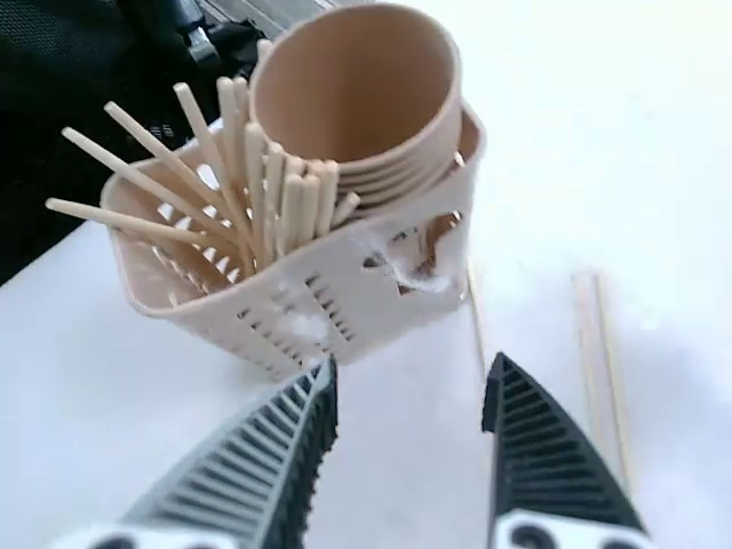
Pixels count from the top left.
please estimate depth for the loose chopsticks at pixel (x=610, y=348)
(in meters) 0.312 meters
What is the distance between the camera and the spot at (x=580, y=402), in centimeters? 30.4 centimeters
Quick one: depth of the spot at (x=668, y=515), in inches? 10.8 inches
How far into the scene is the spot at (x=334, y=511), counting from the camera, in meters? 0.302 meters
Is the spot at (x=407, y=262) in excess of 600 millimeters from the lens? nope
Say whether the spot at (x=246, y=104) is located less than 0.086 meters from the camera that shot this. nope
